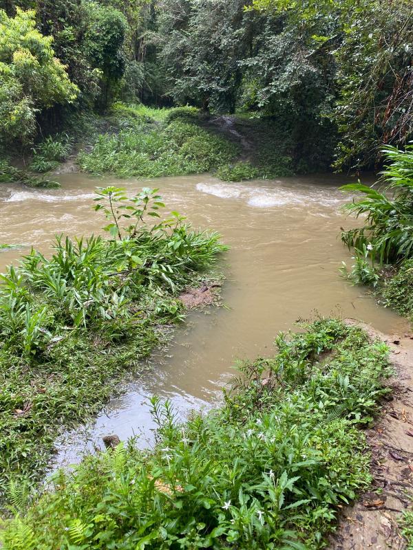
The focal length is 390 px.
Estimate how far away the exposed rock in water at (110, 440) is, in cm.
299.2
